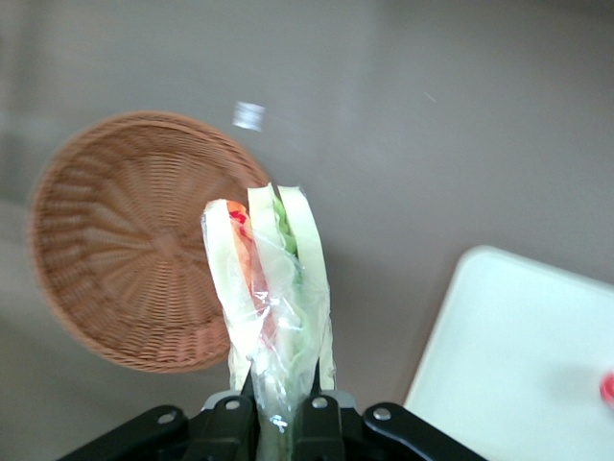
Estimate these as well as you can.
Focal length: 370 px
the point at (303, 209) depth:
16.9 centimetres
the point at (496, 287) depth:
45.8 centimetres
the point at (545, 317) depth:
46.2 centimetres
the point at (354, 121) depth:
44.1 centimetres
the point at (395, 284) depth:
46.5 centimetres
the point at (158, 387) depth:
49.0 centimetres
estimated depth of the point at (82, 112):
44.8 centimetres
